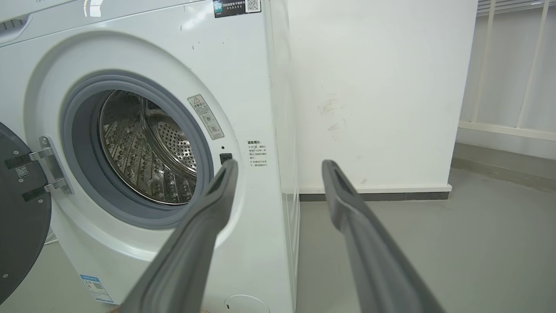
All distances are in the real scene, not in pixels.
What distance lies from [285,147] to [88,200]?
0.48 meters

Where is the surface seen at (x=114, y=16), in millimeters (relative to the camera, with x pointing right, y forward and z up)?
(-252, 322, 215)

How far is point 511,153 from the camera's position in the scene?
4.066 feet

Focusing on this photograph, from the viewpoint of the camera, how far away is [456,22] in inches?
29.73

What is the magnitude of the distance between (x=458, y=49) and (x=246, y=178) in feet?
3.13

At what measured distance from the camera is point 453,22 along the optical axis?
2.482 ft

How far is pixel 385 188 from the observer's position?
1.01 m

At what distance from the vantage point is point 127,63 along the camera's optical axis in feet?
1.18

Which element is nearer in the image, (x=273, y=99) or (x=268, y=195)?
(x=273, y=99)

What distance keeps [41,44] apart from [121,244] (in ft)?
1.50

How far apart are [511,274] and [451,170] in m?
0.74

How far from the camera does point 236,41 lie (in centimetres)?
30.9

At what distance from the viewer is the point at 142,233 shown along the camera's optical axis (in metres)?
0.51

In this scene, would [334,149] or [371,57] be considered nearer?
[371,57]

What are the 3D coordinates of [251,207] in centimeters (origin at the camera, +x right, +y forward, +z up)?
(-4.8, 41.1, -10.0)

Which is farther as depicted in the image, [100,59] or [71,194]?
[71,194]

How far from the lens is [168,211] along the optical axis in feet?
1.75

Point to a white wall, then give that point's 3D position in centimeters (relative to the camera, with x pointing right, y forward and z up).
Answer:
(382, 87), at (43.4, 87.1, 27.5)
